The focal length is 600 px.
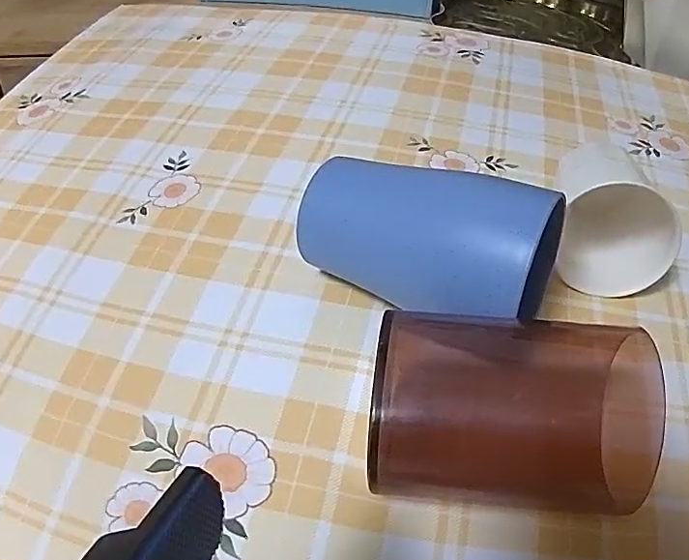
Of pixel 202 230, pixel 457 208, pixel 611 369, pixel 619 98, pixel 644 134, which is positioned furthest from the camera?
pixel 619 98

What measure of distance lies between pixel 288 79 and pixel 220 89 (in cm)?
5.1

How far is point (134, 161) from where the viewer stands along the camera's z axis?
0.355m

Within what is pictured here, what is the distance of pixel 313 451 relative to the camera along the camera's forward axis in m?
0.223

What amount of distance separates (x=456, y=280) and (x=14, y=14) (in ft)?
2.503

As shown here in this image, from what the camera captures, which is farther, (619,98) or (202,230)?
(619,98)

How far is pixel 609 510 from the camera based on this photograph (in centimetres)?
17.3

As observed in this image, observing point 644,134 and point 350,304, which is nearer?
point 350,304

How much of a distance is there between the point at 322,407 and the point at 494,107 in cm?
26.8

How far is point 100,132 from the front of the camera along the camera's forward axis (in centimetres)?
37.8

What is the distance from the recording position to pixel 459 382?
172mm

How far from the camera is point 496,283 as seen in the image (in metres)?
0.210

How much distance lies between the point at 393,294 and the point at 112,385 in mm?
128

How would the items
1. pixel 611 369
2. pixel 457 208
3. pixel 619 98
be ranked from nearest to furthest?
pixel 611 369 → pixel 457 208 → pixel 619 98

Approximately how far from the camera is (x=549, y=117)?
399 millimetres

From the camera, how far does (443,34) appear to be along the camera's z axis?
0.493 metres

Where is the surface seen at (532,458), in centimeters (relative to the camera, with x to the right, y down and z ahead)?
(5.5, 5.4, 16.6)

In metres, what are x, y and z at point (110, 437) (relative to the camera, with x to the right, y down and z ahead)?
(-0.098, 0.062, 0.225)

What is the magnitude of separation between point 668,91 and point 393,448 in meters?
0.443

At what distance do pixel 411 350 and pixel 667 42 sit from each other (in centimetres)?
47.4

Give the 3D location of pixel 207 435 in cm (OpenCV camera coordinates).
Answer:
(-5.6, 6.0, 22.7)

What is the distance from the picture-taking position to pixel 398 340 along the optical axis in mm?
181

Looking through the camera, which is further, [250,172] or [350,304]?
[250,172]
